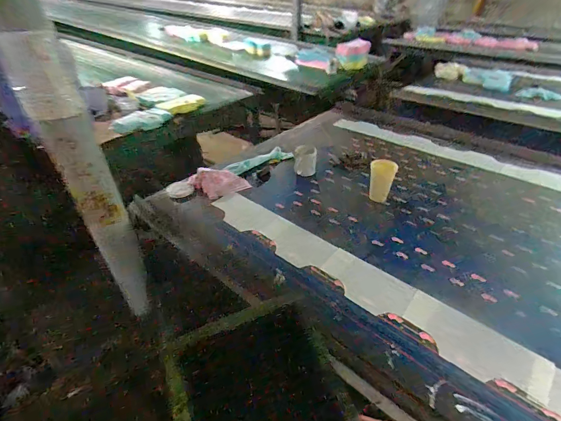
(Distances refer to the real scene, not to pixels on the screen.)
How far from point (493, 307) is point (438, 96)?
1.736 meters

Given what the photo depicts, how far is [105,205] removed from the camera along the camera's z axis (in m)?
0.898

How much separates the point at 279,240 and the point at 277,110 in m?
2.125

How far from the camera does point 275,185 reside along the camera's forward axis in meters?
1.194

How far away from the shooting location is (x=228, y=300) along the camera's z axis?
77.1 cm

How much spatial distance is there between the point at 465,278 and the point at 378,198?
1.224 ft

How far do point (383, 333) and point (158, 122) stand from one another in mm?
1587

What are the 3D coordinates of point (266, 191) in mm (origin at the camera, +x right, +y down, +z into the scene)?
(-53, -71, 1166)

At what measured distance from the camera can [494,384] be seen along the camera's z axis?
24.05 inches

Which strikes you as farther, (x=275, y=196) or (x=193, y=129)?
(x=193, y=129)

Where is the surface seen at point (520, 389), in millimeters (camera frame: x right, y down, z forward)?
(475, 354, 597)

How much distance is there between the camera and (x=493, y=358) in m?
0.644

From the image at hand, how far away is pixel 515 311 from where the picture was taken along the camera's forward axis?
75.3 centimetres

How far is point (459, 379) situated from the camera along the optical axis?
0.612m

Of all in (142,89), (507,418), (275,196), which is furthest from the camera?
(142,89)

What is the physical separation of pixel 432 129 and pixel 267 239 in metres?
1.242

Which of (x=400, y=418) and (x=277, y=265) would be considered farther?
(x=277, y=265)

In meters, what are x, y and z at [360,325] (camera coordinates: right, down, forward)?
(0.186, 0.267, 0.709)

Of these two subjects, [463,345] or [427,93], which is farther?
[427,93]

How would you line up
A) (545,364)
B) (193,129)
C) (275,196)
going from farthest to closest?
(193,129), (275,196), (545,364)

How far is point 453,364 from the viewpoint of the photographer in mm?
638

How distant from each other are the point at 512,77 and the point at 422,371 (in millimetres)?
2359

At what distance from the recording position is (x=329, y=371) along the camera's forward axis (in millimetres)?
642
